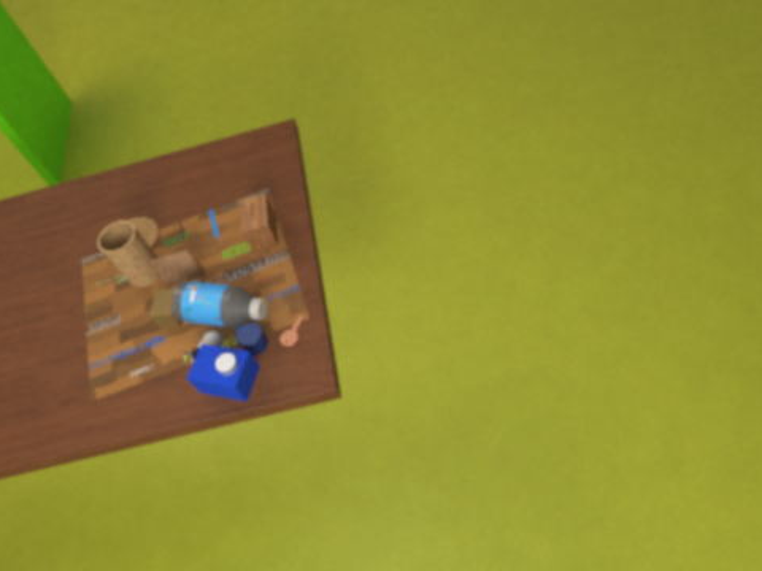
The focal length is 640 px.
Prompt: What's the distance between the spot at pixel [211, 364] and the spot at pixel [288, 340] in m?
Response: 0.110

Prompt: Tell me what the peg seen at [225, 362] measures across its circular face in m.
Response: 0.026

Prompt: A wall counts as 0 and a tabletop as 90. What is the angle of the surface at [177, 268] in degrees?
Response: 0

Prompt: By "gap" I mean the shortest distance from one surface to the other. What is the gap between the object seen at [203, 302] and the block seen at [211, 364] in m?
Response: 0.042

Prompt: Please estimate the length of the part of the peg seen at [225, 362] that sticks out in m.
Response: 0.013

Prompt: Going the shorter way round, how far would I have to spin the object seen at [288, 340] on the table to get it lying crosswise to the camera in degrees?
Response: 82

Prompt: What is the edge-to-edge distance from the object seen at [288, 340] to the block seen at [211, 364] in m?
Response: 0.043

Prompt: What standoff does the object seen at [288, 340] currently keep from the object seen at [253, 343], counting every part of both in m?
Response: 0.018

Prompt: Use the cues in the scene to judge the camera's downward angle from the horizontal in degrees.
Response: 55

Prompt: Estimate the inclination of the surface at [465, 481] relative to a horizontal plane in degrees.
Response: 0

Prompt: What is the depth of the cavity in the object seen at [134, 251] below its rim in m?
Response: 0.090

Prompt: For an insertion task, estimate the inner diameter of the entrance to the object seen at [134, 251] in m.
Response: 0.053

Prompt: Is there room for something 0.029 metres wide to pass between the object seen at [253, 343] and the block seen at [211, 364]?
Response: nope

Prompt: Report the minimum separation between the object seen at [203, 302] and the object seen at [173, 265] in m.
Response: 0.034

